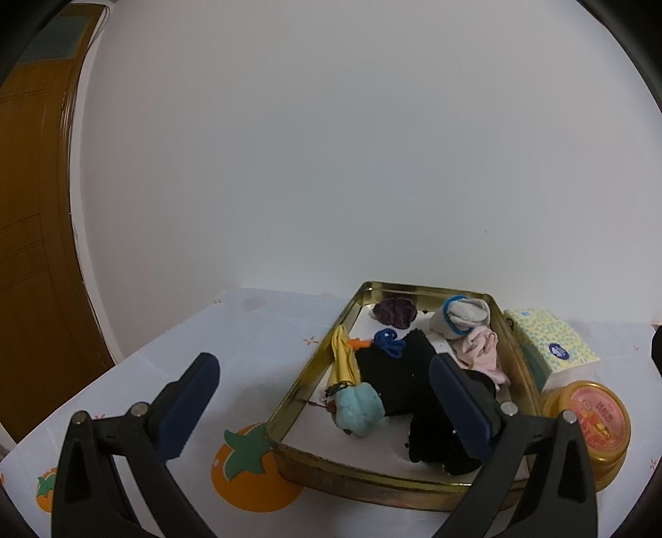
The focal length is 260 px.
Going straight from the spot at pixel (171, 355) to the light blue plush at (358, 408) covers 263 mm.
By my estimate, the purple scrunchie at (395, 311) is 329 mm from the camera.
The distance from the purple scrunchie at (395, 311) to the pink cloth at (482, 352) is 135 mm.
In the depth comparison of the light blue plush at (358, 408) and the pink cloth at (482, 352), the closer one is the light blue plush.
Between the yellow cloth at (344, 356) and the tablecloth at (232, 356), the object deeper in the scene is the tablecloth.
The distance from the camera to the gold tin tray at (315, 364) is 223 mm.
Measured from the camera, the spot at pixel (171, 355) is 291 mm away.
